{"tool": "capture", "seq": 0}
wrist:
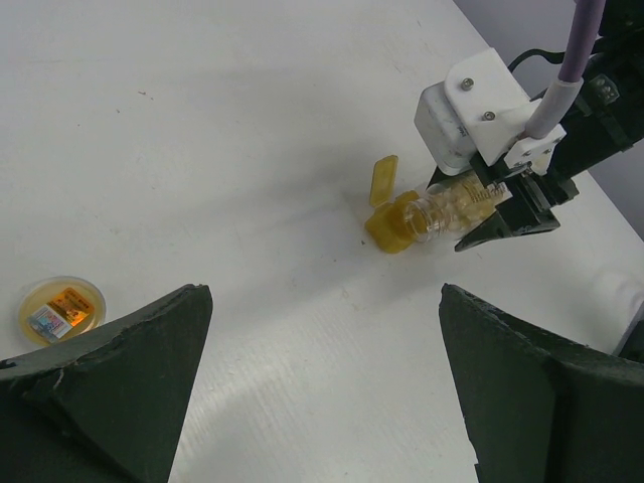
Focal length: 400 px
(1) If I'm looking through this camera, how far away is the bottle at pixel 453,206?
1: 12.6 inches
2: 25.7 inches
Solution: 1
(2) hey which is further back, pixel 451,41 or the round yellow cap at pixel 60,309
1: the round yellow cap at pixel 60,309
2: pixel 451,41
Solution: 2
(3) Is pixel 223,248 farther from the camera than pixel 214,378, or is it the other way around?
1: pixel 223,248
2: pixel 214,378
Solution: 1
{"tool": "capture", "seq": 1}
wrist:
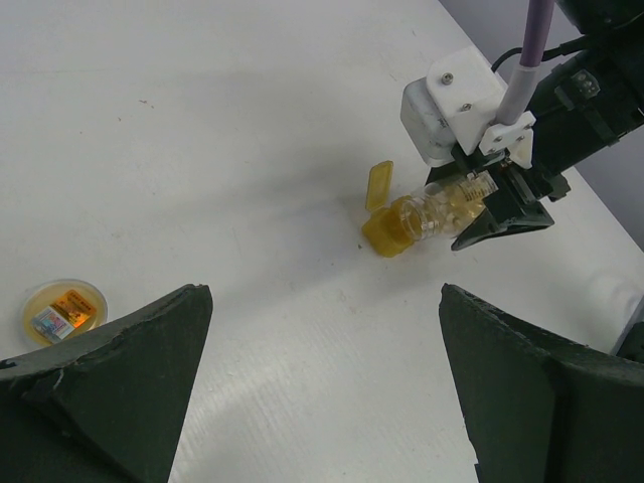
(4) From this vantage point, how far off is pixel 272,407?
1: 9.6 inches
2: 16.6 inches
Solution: 1
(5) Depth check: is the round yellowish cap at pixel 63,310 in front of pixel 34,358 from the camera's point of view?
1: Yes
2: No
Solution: 2
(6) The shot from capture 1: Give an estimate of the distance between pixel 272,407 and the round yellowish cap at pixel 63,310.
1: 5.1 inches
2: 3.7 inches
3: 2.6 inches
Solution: 1
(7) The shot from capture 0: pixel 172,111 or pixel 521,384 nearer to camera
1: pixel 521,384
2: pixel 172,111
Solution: 1
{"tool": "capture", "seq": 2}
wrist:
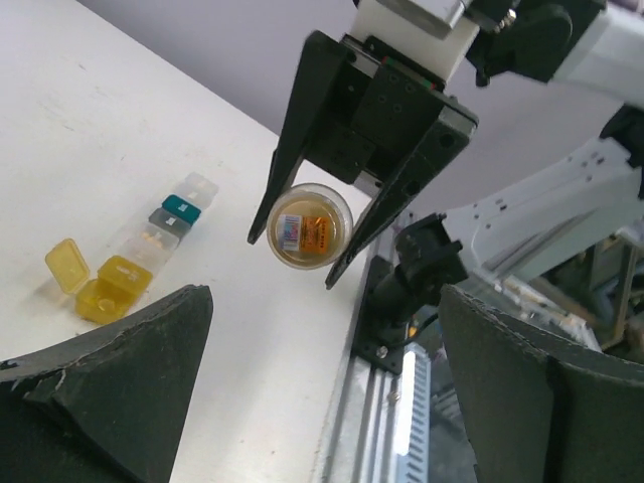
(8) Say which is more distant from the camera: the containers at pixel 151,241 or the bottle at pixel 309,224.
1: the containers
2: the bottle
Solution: 1
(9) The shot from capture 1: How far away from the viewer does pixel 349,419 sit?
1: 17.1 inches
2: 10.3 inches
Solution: 2
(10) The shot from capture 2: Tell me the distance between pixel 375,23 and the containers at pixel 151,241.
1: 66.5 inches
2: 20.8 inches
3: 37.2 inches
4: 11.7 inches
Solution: 4
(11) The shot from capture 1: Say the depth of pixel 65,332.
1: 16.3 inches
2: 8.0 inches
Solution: 2
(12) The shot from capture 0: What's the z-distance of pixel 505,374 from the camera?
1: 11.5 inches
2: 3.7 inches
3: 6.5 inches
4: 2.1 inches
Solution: 2
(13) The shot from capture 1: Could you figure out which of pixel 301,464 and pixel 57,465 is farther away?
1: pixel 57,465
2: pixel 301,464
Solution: 2
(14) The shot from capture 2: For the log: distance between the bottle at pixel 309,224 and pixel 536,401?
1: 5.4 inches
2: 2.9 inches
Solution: 1
